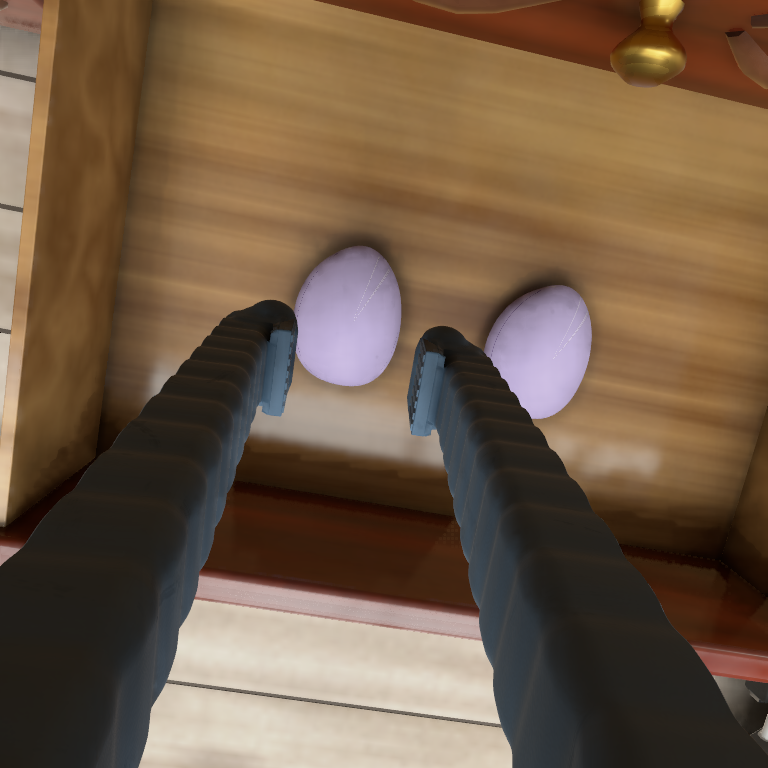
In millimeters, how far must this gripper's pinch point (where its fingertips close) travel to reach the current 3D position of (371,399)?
139

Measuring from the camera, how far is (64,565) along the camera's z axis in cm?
9.0

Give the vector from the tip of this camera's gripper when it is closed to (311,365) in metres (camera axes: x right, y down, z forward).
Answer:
(-0.031, -0.003, 0.102)

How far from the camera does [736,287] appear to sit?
44.2 centimetres

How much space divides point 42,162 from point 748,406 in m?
0.463

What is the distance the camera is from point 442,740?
57.8cm

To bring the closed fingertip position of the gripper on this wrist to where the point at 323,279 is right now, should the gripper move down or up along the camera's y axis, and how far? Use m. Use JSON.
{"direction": "up", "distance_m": 0.056}

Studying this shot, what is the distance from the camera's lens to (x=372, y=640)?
55.6 centimetres

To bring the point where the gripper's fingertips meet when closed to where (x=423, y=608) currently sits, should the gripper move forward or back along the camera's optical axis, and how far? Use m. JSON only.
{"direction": "forward", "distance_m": 0.025}

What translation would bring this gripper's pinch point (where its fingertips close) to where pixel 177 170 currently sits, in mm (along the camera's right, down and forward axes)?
(-116, -127, 103)

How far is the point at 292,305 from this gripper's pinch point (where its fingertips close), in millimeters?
138

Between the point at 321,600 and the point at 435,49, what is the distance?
335mm

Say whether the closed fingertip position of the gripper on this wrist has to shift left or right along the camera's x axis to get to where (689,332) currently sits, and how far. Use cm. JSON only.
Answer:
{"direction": "right", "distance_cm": 22.7}

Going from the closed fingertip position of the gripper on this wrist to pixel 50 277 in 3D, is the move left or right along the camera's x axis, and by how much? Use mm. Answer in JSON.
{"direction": "left", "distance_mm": 151}

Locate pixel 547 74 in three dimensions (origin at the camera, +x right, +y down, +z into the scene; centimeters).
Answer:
(10.4, -19.7, 40.9)

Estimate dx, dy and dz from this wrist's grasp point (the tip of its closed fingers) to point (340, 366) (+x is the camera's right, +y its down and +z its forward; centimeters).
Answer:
(-1.3, -0.3, 9.6)

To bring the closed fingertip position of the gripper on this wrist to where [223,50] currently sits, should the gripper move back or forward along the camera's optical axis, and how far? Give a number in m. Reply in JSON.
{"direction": "forward", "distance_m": 0.092}

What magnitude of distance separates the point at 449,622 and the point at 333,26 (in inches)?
14.00

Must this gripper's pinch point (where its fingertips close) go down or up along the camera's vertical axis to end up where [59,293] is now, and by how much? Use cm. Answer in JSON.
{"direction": "up", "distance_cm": 3.8}

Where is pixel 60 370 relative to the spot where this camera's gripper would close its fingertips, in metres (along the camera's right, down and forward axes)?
(-0.162, 0.001, 0.048)
